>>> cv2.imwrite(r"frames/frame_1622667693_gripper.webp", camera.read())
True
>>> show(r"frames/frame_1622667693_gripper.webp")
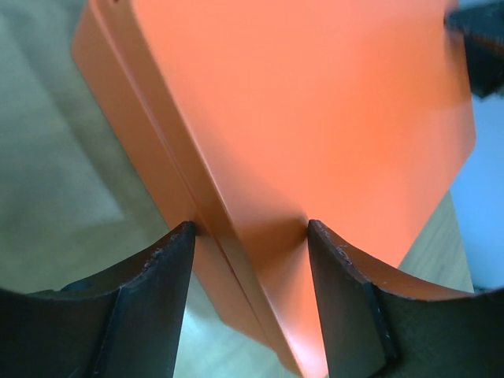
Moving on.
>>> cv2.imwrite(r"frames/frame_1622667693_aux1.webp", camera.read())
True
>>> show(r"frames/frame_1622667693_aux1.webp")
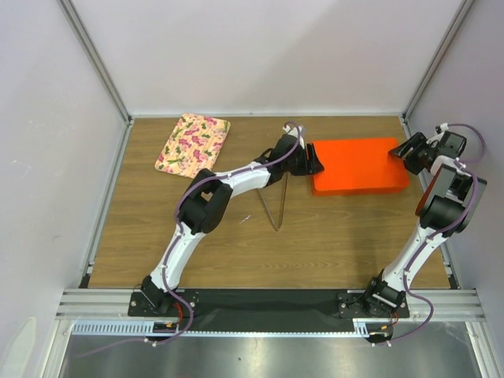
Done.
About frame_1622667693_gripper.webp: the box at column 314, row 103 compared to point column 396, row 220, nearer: The box at column 314, row 103.
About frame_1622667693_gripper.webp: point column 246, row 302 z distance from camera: 15.1cm.
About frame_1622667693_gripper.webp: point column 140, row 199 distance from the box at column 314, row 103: 10.7cm.
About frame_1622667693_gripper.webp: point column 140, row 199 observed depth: 17.0cm.
